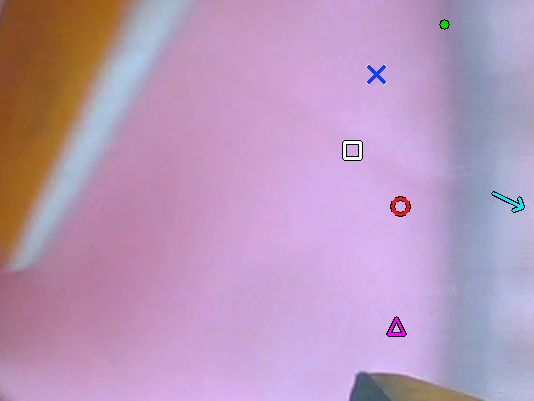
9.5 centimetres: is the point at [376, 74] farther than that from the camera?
Yes

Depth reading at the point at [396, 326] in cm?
20

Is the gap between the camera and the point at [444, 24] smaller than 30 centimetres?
Yes

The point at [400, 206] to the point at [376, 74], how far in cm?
4

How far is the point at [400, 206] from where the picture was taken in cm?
20

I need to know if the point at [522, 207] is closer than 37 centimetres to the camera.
Yes

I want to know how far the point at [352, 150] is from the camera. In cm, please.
20

